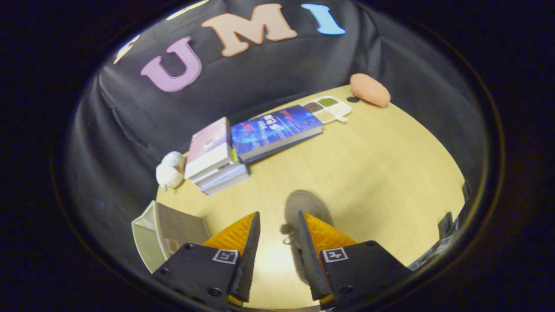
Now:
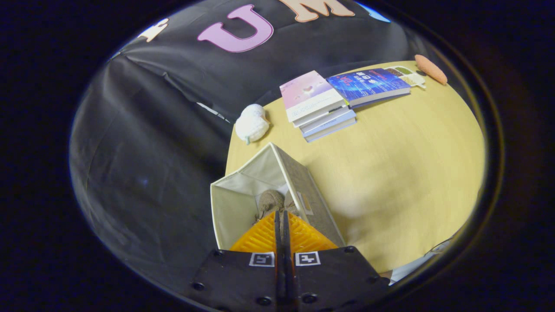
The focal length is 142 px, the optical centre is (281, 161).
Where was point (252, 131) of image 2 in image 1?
[168, 180]
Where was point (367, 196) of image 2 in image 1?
hidden
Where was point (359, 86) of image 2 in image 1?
[256, 135]
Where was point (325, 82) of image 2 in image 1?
[224, 134]
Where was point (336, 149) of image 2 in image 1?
[226, 204]
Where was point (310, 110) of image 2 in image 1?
[200, 167]
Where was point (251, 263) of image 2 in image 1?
on the gripper
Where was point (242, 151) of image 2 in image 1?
[162, 196]
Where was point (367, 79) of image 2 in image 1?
[270, 125]
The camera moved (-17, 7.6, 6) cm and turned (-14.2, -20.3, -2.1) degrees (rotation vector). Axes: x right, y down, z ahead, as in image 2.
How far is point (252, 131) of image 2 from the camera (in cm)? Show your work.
Same point in image 1: (168, 180)
Lens distortion: too large to triangulate
Estimated depth ≈ 51.9 cm
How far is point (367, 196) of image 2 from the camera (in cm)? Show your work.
Same point in image 1: hidden, so can't triangulate
Estimated depth ≈ 27.8 cm
